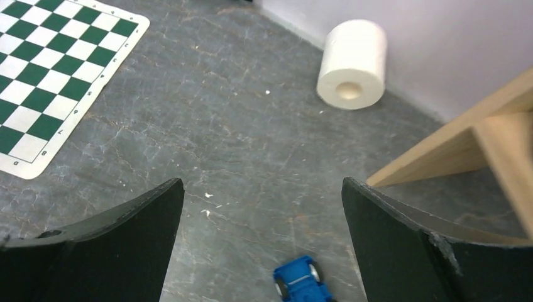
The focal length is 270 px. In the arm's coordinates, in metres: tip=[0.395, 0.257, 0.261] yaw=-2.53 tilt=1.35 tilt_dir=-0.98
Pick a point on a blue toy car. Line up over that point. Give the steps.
Blue toy car: at (300, 287)
Going straight down, the gripper lands at: (242, 245)
Error right in the image ≈ 0.073 m
Error up in the image ≈ -0.051 m
Image right, in the arm's axes = (cos(yaw), sin(yaw)) = (cos(-2.53), sin(-2.53)) = (-0.819, -0.574)
Image up, in the arm's axes = (-sin(yaw), cos(yaw)) = (0.574, -0.819)
Move = error right * image right + error up * image up = 0.073 * (-0.819, -0.574) + (-0.051) * (0.574, -0.819) = (-0.089, 0.000) m
New position = tip + move = (0.395, 0.257) + (-0.089, 0.000) = (0.306, 0.257) m
Distance to move = sqrt((-0.089)^2 + 0.000^2) = 0.089 m
Already lined up (within 0.02 m)? 0.089 >= 0.02, so no
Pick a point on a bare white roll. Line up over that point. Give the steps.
Bare white roll: at (350, 85)
Going straight down, the gripper lands at: (242, 245)
Error right in the image ≈ 0.158 m
Error up in the image ≈ 0.235 m
Image right, in the arm's axes = (cos(yaw), sin(yaw)) = (cos(-2.53), sin(-2.53)) = (-0.819, -0.574)
Image up, in the arm's axes = (-sin(yaw), cos(yaw)) = (0.574, -0.819)
Move = error right * image right + error up * image up = 0.158 * (-0.819, -0.574) + 0.235 * (0.574, -0.819) = (0.005, -0.283) m
New position = tip + move = (0.395, 0.257) + (0.005, -0.283) = (0.400, -0.026) m
Distance to move = sqrt(0.005^2 + (-0.283)^2) = 0.283 m
Already lined up (within 0.02 m)? 0.283 >= 0.02, so no
